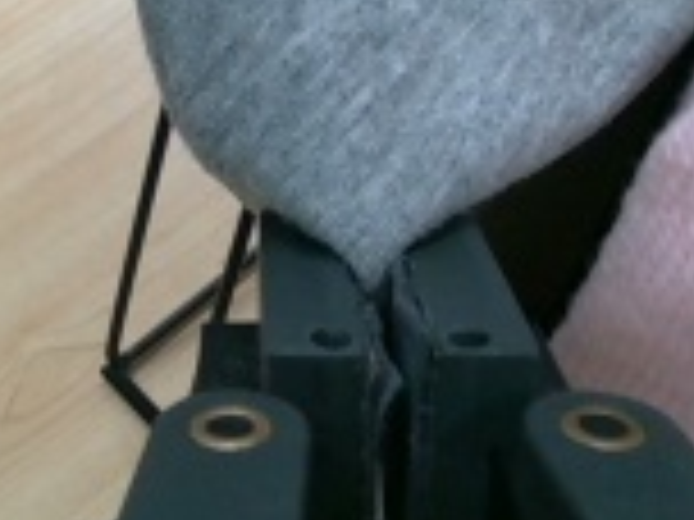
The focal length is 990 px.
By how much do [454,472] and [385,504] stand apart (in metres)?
0.011

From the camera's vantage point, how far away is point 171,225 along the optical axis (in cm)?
27.7

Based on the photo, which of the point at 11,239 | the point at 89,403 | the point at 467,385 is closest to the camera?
the point at 467,385

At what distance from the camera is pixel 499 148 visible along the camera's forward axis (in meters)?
0.099

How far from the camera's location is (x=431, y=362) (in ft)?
0.277

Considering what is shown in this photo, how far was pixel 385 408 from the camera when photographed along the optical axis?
9.4 cm

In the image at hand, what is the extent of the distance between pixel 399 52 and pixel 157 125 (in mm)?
204

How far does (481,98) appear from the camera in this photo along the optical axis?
0.098 metres

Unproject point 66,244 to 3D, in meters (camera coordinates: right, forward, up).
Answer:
(-0.079, 0.274, 0.005)

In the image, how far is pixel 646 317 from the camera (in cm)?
10.3

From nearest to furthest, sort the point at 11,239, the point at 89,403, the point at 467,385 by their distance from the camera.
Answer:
the point at 467,385 < the point at 89,403 < the point at 11,239

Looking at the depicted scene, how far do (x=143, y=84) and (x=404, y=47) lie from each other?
22.6cm

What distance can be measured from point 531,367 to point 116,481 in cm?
17.1

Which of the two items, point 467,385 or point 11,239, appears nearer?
point 467,385

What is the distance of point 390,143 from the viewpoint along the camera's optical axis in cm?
9.9

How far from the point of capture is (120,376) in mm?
245

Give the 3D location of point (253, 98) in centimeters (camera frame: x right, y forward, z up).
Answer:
(-1.0, 9.9, 1.6)

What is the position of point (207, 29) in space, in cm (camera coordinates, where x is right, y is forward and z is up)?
(-1.4, 9.8, 2.3)

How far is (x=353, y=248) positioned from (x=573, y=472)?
0.039m

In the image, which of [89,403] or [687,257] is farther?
[89,403]

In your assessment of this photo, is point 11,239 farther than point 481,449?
Yes

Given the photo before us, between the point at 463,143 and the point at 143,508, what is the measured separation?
0.168 feet

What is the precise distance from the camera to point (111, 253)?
0.272 m
